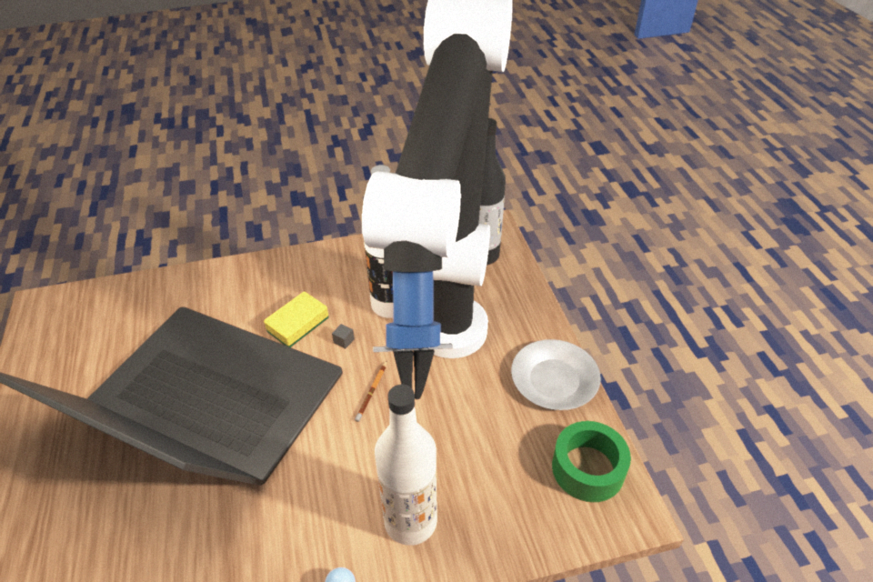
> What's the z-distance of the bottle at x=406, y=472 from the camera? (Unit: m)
0.795 metres
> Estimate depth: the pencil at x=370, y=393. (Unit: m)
1.104 metres
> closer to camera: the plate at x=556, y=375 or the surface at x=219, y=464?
the surface at x=219, y=464
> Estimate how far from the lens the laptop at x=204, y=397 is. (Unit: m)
1.095 metres
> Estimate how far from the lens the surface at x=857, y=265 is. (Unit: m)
2.200 metres
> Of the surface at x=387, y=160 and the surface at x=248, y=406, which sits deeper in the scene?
the surface at x=387, y=160
